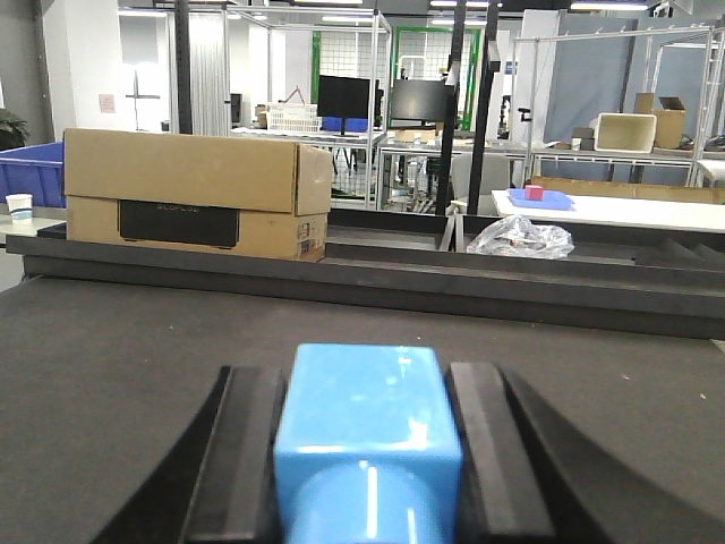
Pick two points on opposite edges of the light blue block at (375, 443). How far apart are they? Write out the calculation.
True size ≈ 2.9 cm
Edge pixels: (274, 443), (461, 443)
Apparent size = 461 − 274 = 187 px
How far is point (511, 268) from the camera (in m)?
1.165
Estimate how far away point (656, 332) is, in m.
0.928
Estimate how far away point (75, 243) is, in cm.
107.0
